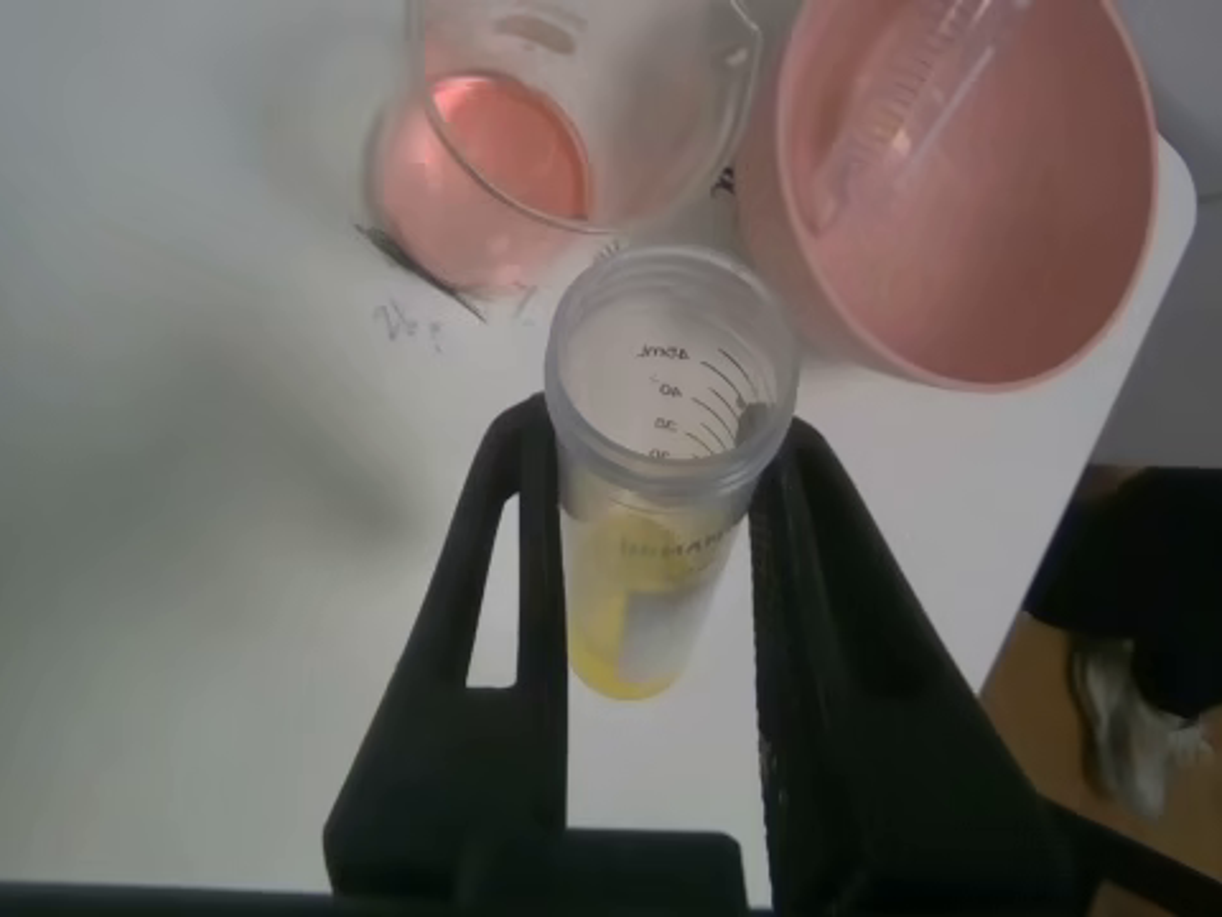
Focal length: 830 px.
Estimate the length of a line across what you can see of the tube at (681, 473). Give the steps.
Real size ~ 2.7 cm
Opposite edges: (558, 473), (762, 473)
Size in the image = 762 - 558 = 204 px
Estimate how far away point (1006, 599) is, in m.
0.358
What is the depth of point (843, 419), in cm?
32.8
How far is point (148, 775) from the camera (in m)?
0.251
